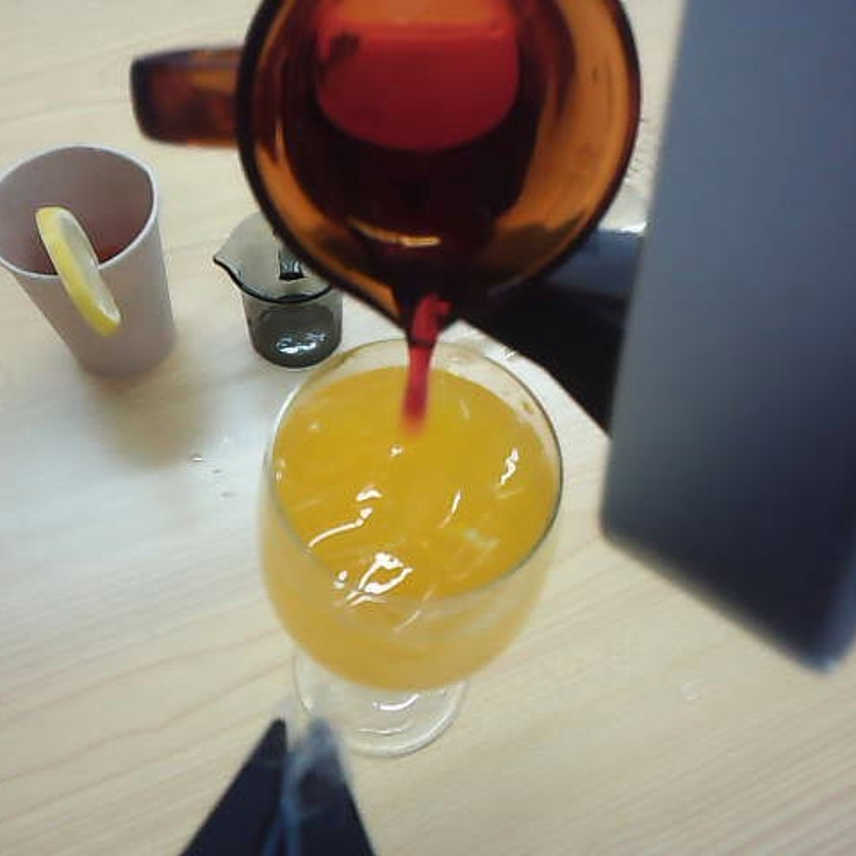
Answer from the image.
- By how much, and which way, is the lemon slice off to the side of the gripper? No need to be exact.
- 0.11 m left
